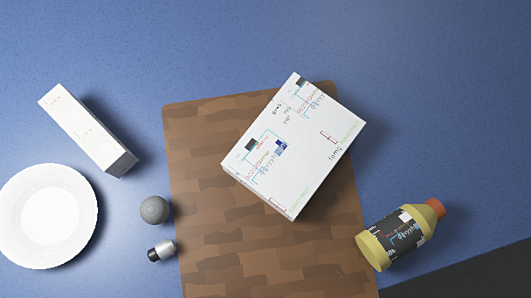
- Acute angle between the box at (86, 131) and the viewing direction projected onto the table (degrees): 48°
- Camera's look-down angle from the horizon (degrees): 76°
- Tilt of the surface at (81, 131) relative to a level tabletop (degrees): 0°
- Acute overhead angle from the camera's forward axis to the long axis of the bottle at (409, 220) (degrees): 56°
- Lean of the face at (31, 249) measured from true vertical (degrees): 61°
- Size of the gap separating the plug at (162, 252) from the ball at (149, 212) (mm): 21 mm
